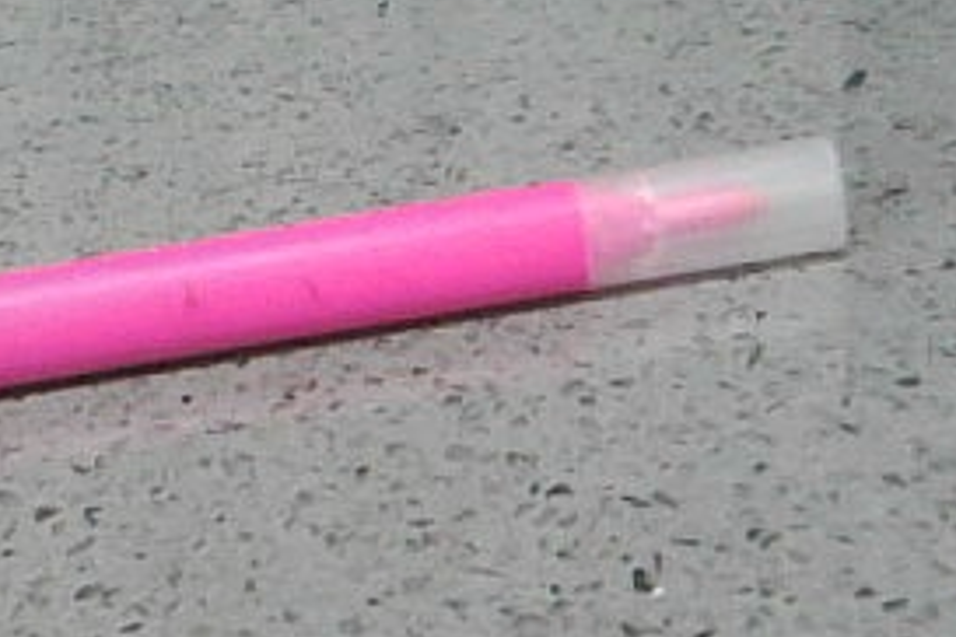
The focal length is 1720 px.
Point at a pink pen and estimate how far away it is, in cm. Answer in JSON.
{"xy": [323, 281], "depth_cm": 22.9}
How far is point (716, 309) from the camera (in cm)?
23.0
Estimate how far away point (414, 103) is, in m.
0.289
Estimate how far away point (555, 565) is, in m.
0.194
